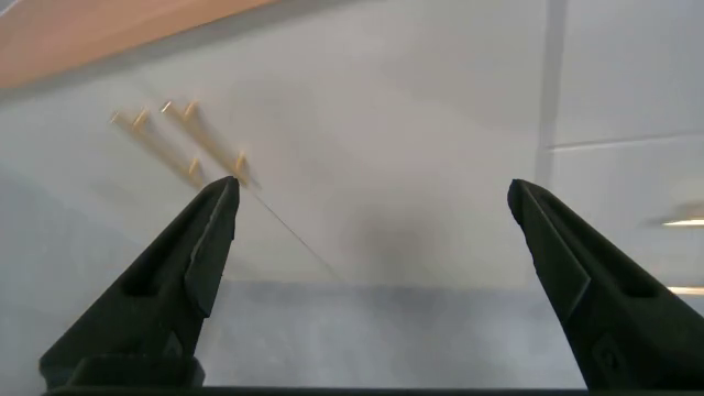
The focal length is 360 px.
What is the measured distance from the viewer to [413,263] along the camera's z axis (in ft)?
2.165

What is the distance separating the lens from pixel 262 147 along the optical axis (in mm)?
458

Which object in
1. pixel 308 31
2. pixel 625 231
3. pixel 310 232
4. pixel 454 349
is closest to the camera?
pixel 308 31

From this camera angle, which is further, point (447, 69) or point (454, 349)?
point (454, 349)

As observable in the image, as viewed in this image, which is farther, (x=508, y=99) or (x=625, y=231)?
(x=625, y=231)

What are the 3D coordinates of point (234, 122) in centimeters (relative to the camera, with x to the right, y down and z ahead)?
(-13.5, -9.2, 42.8)

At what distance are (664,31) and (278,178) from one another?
0.427 meters

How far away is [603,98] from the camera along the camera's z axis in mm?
323

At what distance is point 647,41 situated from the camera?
0.276m

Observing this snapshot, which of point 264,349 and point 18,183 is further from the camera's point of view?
point 264,349

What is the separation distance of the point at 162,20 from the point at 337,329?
0.835 meters

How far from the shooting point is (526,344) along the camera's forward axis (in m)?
0.794

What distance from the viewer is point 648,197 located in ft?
1.349

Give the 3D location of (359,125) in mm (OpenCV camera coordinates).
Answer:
(12, -83, 402)

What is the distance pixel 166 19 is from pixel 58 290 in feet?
2.216

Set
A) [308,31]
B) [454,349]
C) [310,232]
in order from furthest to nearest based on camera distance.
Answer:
[454,349]
[310,232]
[308,31]

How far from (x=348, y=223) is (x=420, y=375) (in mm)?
485

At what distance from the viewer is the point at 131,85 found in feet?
1.314

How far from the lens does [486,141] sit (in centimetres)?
38.9

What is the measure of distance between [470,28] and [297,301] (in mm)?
919

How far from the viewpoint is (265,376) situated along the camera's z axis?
38.45 inches

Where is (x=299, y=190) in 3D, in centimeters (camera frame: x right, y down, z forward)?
(-7.0, -1.3, 52.6)

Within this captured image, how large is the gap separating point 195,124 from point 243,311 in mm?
820
